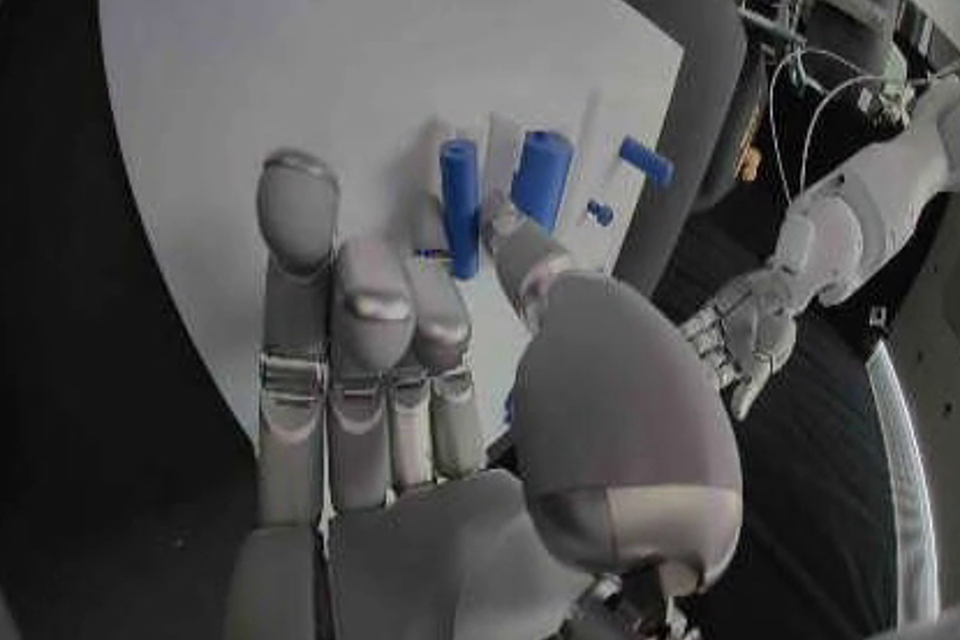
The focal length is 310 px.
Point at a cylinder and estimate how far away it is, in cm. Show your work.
Location: (540, 174)
Opposite edges: (514, 172), (566, 185)
Span in pixels = √((566 - 514)² + (185 - 172)²) = 54 px
Physical span ≈ 2.5 cm
Distance = focal length × physical span / span in pixels = 310 × 2.5 / 54 = 14.4 cm
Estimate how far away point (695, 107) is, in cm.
32.8
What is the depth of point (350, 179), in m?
0.11
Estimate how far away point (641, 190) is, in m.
0.32
